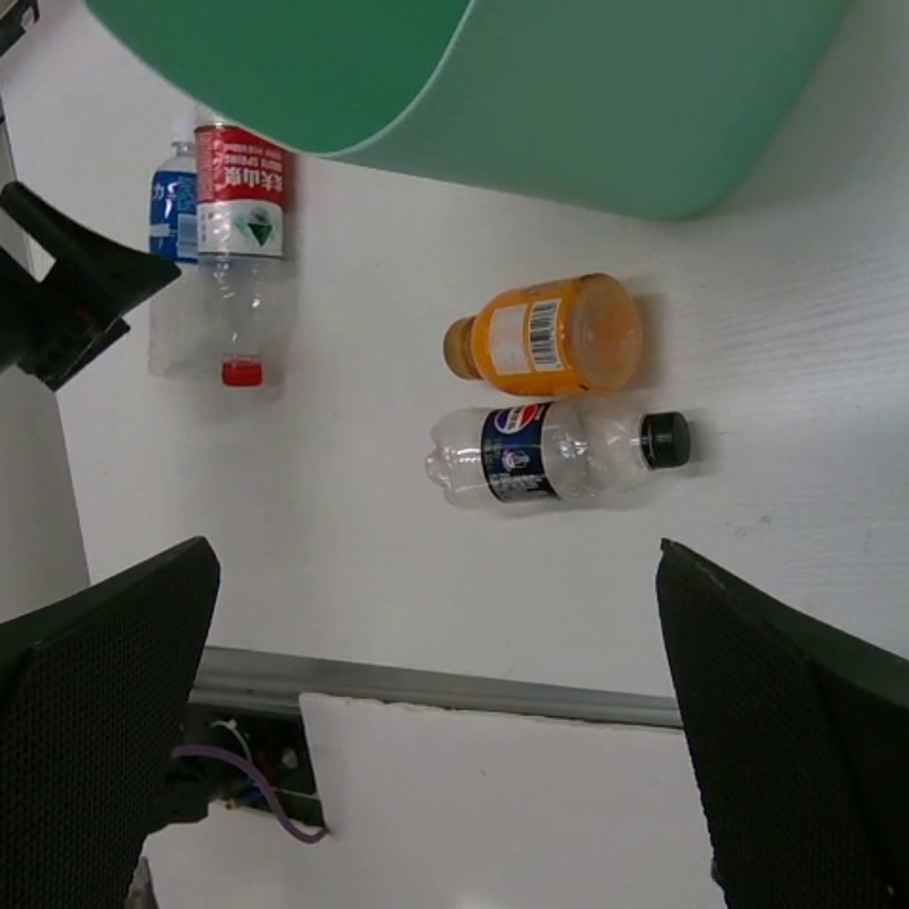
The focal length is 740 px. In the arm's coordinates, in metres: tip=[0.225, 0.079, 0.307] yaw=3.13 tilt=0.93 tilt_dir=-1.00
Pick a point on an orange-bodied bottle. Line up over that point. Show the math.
Orange-bodied bottle: pixel (552, 339)
Where the gripper would land: (796, 431)
Offset right in the image ≈ -0.104 m
Offset up in the image ≈ 0.046 m
Image right, in the arm's axes = (cos(yaw), sin(yaw)) = (cos(3.13), sin(3.13)) = (-1.000, 0.012)
Image up, in the arm's axes = (-sin(yaw), cos(yaw)) = (-0.012, -1.000)
Move = offset right × image right + offset up × image up = -0.104 × (-1.000, 0.012) + 0.046 × (-0.012, -1.000) = (0.103, -0.047) m
New position = tip + move = (0.225, 0.079) + (0.103, -0.047) = (0.328, 0.032) m
Length of the move = √(0.103² + (-0.047)²) = 0.113 m
Lined up to begin with (within 0.02 m)? 0.113 ≥ 0.02, so no
